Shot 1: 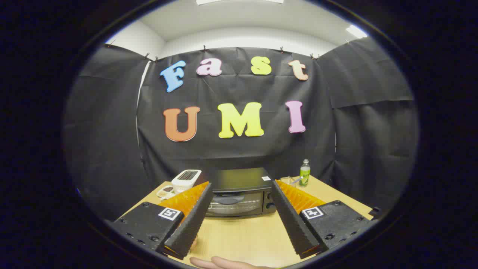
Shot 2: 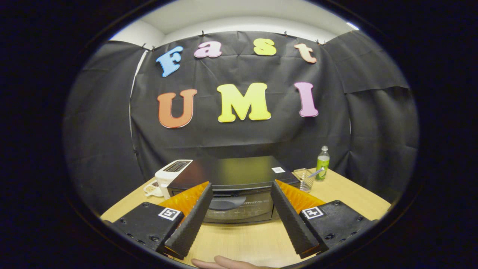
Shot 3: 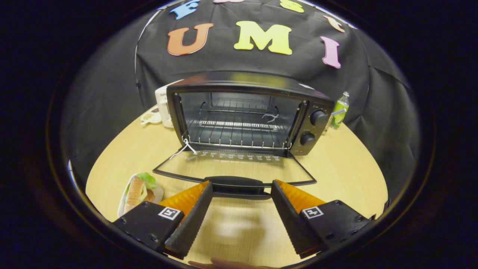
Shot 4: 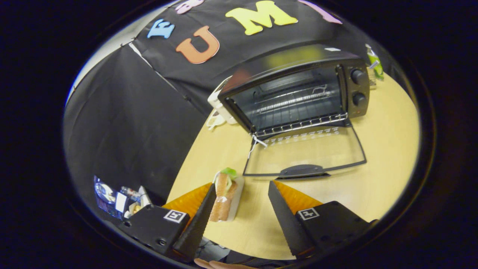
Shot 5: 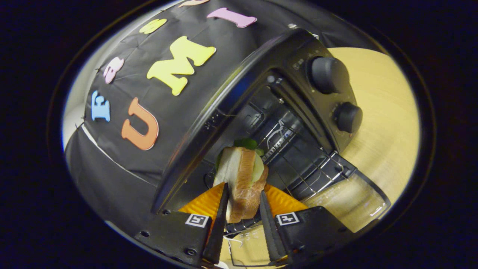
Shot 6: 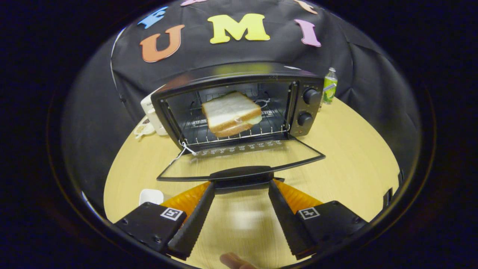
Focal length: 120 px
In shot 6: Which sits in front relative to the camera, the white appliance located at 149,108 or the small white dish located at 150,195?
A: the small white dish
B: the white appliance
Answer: A: the small white dish
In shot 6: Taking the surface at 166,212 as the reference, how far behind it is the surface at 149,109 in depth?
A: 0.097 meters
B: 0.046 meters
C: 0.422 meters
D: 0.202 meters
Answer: D: 0.202 meters
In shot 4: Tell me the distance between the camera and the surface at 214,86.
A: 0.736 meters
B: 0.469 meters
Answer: A: 0.736 meters
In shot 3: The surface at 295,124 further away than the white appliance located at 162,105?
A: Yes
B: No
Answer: B: No
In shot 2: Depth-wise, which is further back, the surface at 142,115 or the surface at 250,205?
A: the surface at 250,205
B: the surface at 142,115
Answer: B: the surface at 142,115
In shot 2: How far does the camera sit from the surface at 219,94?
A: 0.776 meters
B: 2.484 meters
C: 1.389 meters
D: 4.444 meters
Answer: A: 0.776 meters
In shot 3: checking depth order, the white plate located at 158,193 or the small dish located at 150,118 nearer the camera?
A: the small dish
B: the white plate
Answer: B: the white plate
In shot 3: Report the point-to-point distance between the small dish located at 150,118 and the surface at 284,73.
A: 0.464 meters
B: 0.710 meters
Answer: B: 0.710 meters
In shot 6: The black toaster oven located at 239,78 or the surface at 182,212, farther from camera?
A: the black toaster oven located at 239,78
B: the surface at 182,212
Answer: A: the black toaster oven located at 239,78
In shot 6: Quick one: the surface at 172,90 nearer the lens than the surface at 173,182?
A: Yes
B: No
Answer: A: Yes
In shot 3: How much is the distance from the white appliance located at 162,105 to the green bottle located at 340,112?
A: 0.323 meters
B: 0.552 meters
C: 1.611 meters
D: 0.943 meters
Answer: B: 0.552 meters
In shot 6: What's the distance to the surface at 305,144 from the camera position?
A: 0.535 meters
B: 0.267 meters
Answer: B: 0.267 meters
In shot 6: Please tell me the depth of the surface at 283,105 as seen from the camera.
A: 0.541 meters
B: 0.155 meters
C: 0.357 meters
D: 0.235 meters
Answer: D: 0.235 meters
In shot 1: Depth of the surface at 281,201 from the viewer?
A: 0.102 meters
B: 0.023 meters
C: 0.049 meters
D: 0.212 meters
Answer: A: 0.102 meters
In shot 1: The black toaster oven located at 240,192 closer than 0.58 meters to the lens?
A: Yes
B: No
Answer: A: Yes
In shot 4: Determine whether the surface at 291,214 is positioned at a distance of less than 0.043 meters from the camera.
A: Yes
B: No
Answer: B: No
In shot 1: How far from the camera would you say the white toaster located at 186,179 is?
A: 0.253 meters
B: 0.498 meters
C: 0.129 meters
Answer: B: 0.498 meters
